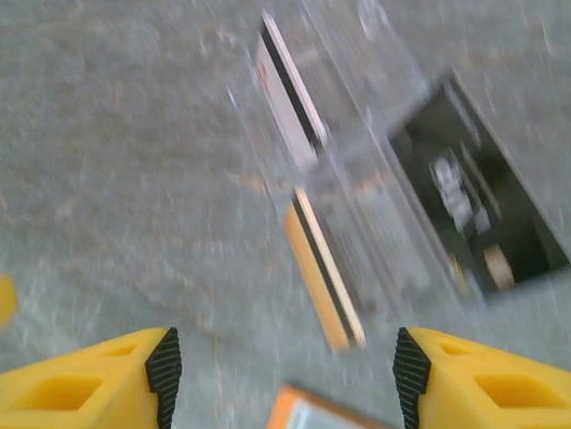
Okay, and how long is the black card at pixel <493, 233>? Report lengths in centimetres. 7.9 cm
